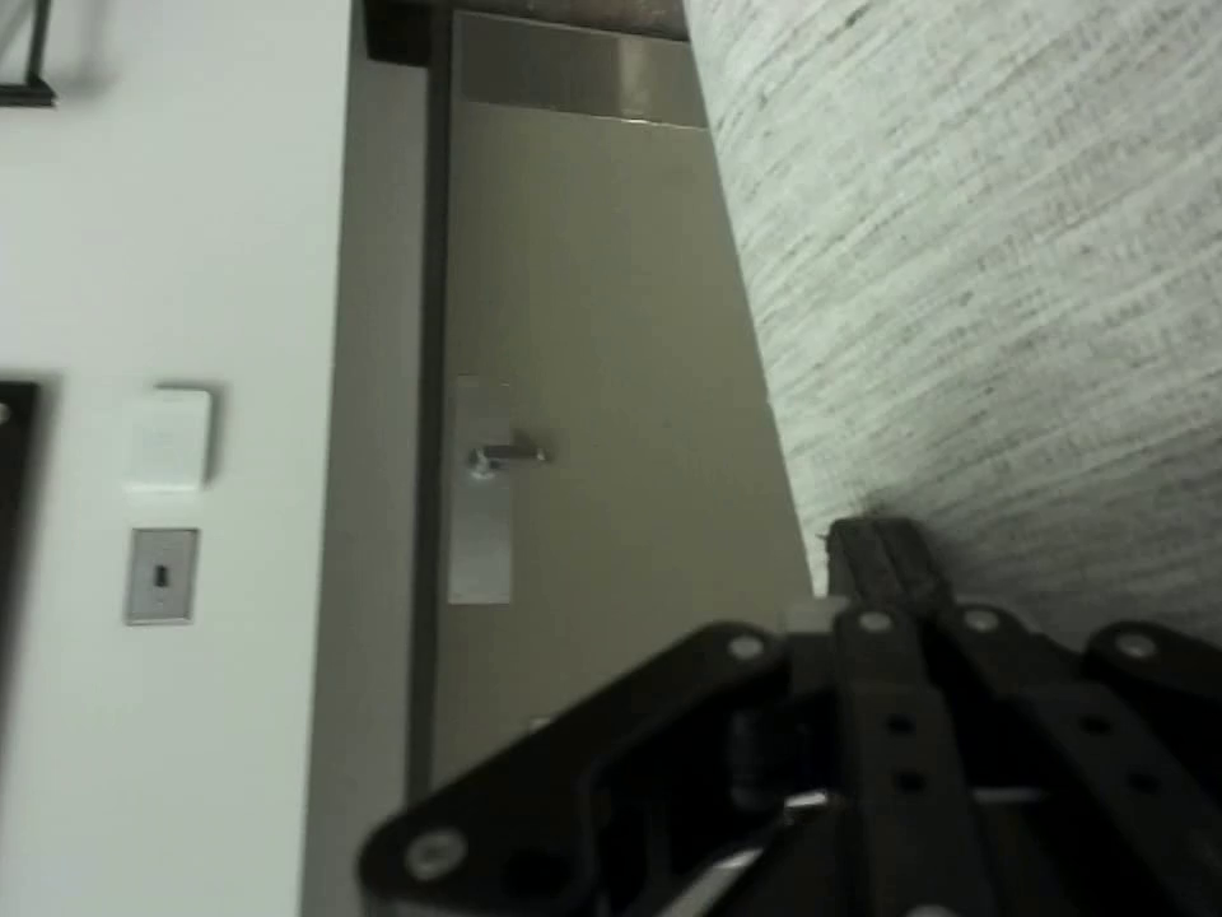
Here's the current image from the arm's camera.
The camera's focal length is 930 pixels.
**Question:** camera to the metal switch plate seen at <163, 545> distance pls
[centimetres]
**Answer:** about 112.9 cm

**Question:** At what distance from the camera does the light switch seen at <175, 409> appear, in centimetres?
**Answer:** about 117.3 cm

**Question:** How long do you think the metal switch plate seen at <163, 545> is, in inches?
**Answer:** about 4.4 in

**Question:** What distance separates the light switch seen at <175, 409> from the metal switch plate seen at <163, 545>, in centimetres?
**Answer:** about 17.3 cm

